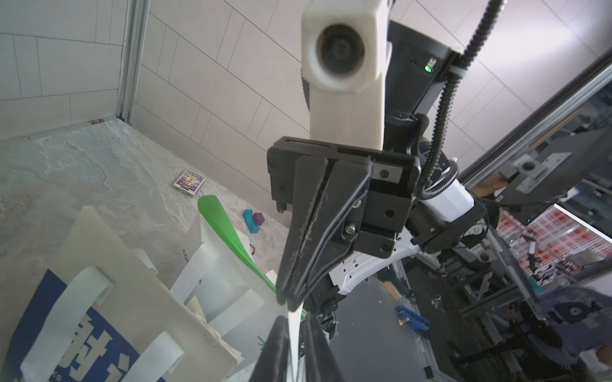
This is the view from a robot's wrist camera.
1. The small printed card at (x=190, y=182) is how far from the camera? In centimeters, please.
~64.5 cm
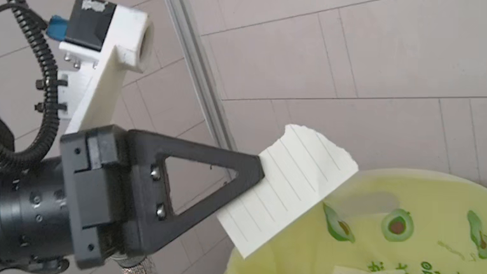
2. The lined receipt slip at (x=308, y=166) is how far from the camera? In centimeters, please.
~26.2 cm
